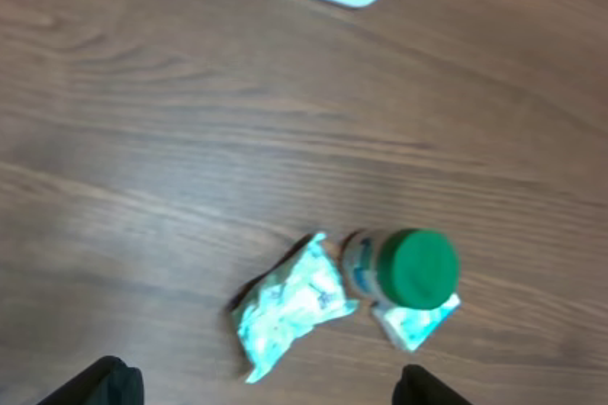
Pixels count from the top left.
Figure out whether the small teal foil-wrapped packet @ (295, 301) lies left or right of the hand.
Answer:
right
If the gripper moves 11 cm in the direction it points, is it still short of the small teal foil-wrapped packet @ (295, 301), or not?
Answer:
yes
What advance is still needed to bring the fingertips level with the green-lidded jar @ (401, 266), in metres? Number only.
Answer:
0.245
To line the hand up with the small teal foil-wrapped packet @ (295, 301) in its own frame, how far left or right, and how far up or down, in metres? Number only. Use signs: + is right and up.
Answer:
(0.028, -0.167)
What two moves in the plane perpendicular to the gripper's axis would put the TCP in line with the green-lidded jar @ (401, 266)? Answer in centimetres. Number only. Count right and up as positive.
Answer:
(10.9, -12.5)
